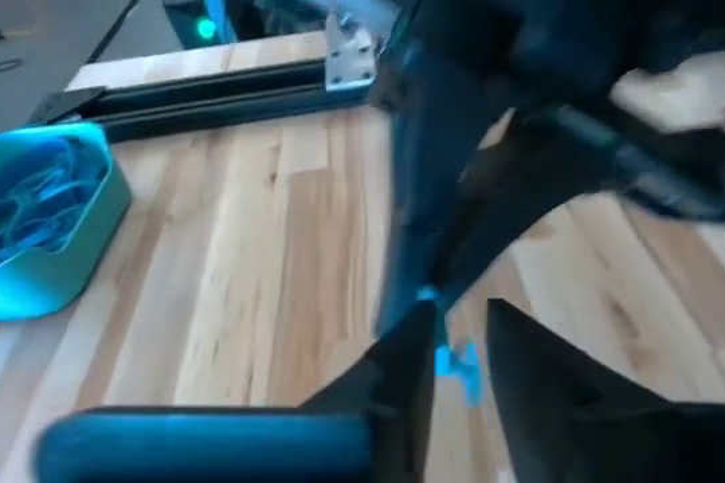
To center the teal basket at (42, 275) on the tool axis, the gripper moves 258 millimeters left and 58 millimeters down.
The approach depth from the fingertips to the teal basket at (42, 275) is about 157 millimeters.
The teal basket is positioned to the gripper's left.
